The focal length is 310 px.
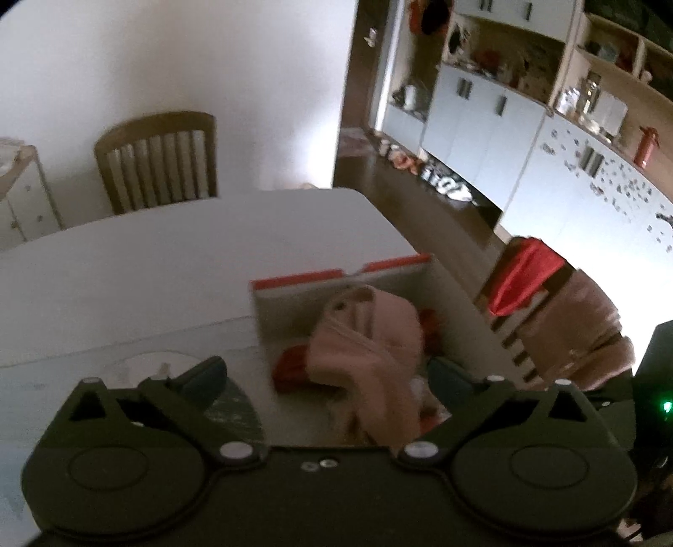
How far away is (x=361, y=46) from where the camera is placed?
224.2 cm

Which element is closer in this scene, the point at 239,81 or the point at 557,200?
the point at 239,81

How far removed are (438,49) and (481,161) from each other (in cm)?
115.0

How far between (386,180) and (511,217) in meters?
0.959

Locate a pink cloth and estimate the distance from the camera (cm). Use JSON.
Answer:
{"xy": [370, 337], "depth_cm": 27.8}

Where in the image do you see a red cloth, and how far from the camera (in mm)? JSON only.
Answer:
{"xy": [295, 366], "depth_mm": 298}

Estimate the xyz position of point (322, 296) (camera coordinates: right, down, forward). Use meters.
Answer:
(-0.009, 0.011, 0.324)

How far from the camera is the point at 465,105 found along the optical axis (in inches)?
71.12

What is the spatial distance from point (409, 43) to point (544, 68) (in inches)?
52.46

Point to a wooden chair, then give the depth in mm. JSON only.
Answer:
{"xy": [158, 162], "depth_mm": 953}

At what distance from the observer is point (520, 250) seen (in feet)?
1.866

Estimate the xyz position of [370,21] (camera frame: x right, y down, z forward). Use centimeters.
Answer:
(35.5, -238.5, 206.0)

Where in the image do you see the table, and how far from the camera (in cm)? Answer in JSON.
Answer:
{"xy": [168, 261], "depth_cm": 42.9}

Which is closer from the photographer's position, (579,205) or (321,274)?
(321,274)

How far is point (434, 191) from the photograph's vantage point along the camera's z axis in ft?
7.260

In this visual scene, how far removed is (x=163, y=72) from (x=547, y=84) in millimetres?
2069

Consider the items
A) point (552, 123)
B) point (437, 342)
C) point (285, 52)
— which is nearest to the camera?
point (437, 342)

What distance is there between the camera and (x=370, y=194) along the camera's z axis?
205.3 centimetres

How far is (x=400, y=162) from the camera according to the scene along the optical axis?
2.405 metres

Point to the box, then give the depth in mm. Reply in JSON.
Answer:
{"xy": [337, 290], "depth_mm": 325}

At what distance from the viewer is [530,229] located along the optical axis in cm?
163.5

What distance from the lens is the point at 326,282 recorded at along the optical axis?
310 mm
